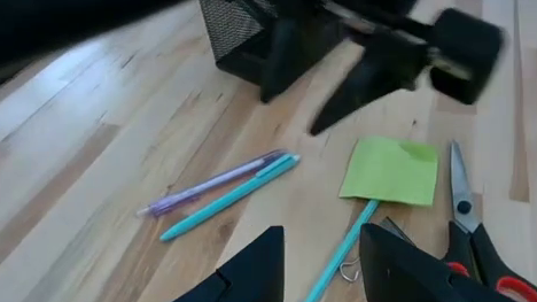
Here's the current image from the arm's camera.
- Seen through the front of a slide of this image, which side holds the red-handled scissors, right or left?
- Right
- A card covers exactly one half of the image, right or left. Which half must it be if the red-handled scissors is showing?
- Left
